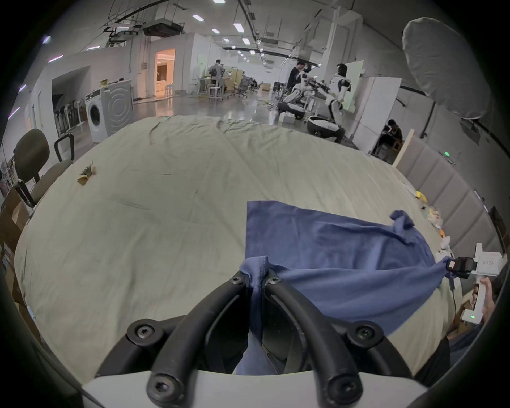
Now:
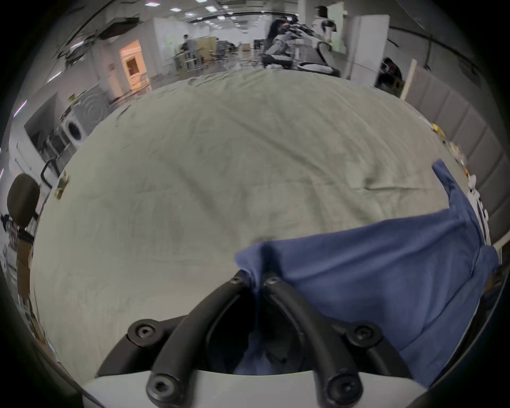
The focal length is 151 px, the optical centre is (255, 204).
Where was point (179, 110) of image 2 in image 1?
[211, 157]
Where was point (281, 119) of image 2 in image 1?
[285, 191]
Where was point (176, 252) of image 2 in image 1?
[214, 267]
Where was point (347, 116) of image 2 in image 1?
[334, 191]
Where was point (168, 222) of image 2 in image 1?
[209, 248]
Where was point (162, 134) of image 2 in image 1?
[199, 176]
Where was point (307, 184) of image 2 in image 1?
[294, 242]
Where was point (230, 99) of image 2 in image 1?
[252, 160]
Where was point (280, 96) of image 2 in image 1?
[288, 166]
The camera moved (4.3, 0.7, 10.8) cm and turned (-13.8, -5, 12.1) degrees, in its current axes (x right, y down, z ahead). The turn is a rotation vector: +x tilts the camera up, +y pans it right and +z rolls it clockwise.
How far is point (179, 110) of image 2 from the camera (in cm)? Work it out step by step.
Match in image 1: (211, 157)
Lens distortion: too large to triangulate
Depth ~ 27.0 cm
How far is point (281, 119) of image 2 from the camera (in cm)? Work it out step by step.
Match in image 1: (285, 191)
Lens distortion: too large to triangulate
Depth ~ 22.0 cm
